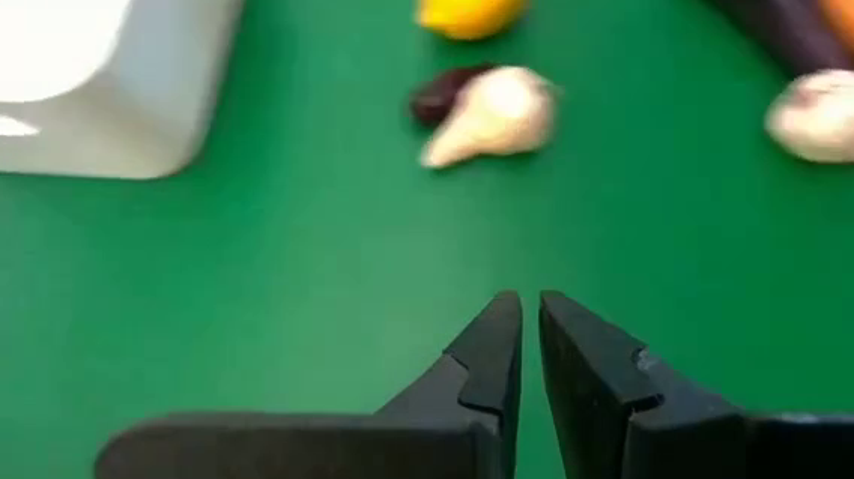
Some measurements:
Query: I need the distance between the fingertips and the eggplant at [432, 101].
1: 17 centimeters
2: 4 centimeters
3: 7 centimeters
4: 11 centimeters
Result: 1
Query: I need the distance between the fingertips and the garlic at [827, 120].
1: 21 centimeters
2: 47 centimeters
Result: 1
